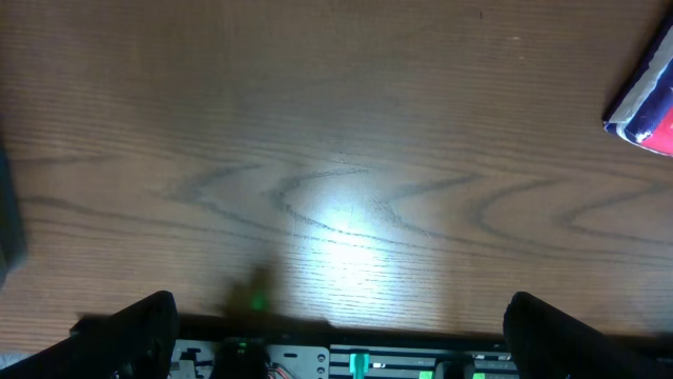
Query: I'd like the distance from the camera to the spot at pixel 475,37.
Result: Depth: 302 mm.
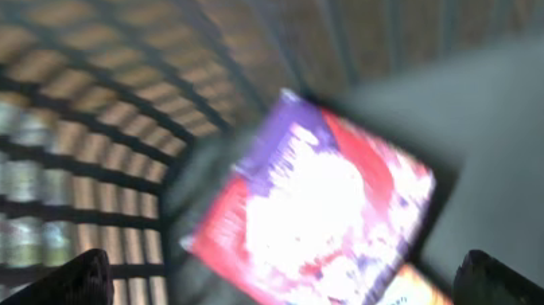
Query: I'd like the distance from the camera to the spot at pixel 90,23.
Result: Depth: 226 mm.
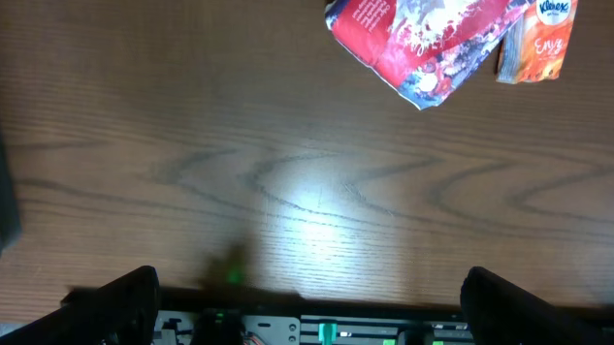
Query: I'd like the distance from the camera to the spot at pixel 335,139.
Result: Depth: 337 mm.
